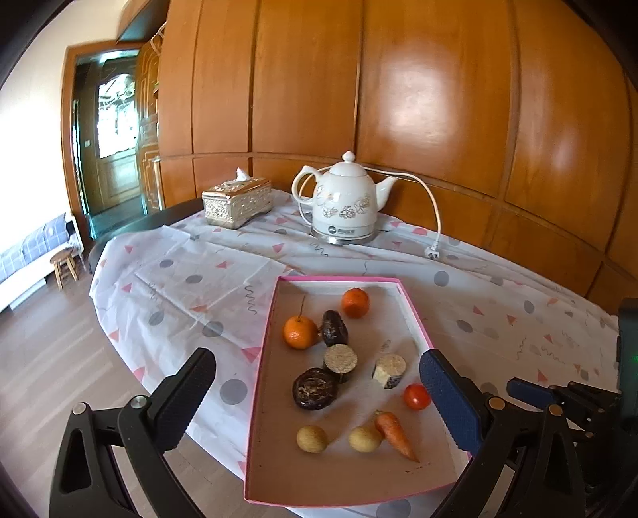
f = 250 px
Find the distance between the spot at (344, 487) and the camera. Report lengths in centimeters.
approx. 15.0 centimeters
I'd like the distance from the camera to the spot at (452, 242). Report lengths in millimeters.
approx. 529 millimeters
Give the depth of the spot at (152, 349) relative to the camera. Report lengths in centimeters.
approx. 27.1 centimeters
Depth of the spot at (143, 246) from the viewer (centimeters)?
approx. 49.8 centimeters
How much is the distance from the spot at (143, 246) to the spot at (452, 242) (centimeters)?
approx. 76.3 centimeters
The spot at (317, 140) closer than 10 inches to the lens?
no
